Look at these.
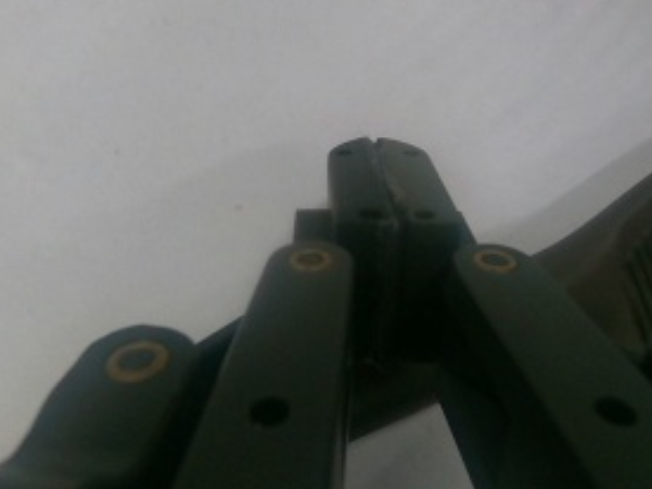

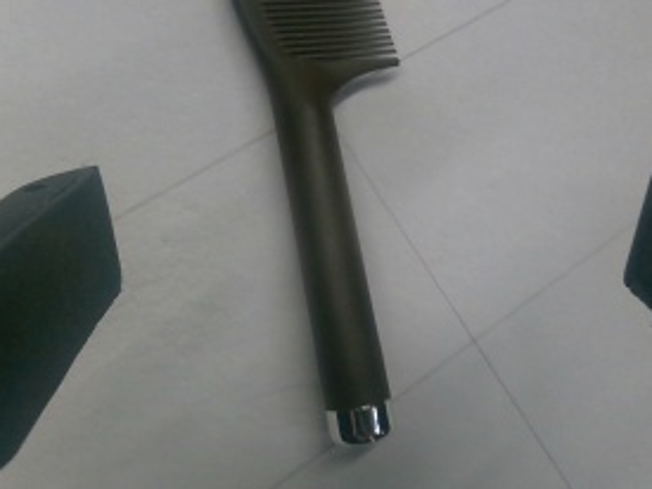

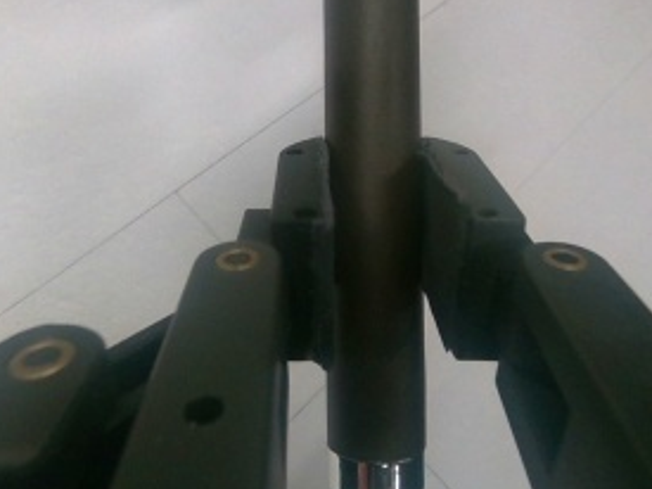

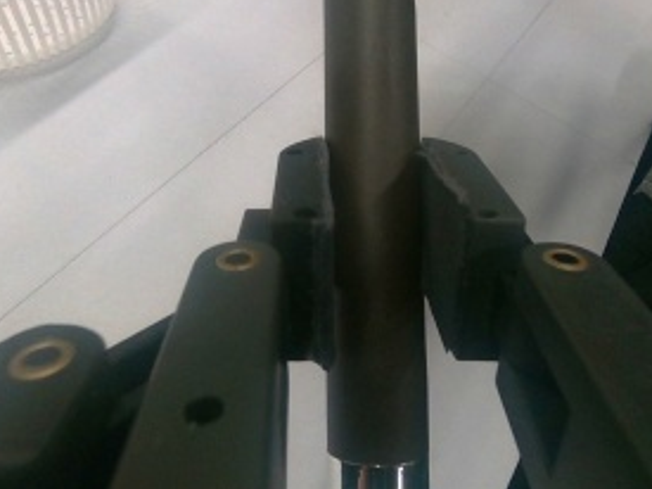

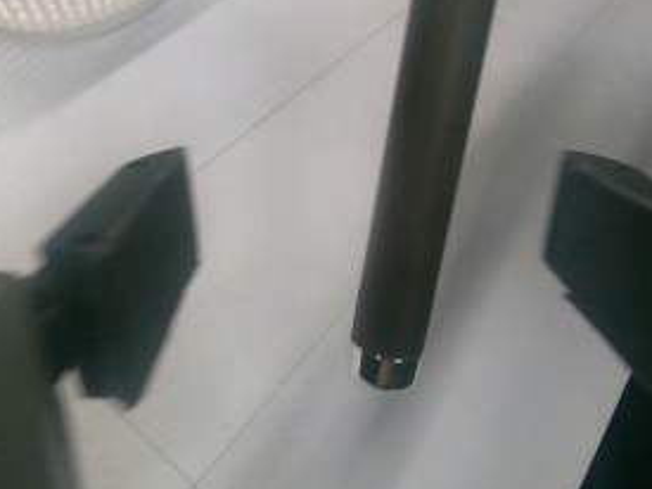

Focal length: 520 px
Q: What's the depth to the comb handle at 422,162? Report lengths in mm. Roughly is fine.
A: 116mm
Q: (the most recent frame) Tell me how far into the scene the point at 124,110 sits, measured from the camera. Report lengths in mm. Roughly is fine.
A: 247mm
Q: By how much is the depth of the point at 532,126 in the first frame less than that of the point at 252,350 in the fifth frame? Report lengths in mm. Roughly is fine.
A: 84mm
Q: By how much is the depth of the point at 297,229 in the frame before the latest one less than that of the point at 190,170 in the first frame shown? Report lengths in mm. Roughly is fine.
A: 31mm
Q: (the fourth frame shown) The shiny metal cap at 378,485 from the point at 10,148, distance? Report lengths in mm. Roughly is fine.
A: 240mm
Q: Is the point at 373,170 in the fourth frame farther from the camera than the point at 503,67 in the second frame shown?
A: no
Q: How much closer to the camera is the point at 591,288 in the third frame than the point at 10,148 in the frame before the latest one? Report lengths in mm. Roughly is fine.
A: 179mm
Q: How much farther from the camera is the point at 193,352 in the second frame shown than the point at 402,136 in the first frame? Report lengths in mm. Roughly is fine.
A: 42mm
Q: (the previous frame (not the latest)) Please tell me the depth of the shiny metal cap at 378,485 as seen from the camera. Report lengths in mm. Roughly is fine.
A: 102mm
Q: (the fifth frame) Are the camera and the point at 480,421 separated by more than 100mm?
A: yes
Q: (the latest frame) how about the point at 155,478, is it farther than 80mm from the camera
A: yes
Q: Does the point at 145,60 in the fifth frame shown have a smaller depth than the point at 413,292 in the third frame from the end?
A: no
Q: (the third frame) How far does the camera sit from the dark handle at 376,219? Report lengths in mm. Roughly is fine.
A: 97mm
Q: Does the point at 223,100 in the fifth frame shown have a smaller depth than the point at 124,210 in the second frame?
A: no
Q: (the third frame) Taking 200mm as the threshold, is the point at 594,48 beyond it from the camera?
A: yes
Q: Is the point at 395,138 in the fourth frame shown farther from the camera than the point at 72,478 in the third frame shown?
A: yes
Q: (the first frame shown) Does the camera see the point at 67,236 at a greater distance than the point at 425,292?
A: yes
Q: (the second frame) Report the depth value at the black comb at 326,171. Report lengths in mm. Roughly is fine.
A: 160mm
